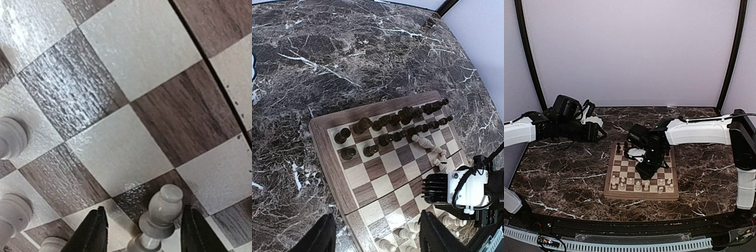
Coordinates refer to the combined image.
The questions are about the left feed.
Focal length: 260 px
Is 10 centimetres more than the distance from the fingertips to the board located at (135, 38)? Answer yes or no. Answer: Yes.
Move the jaws to point at the upright white pawn located at (156, 218): how far each way? Answer: Right by 0.5 centimetres and up by 0.6 centimetres.
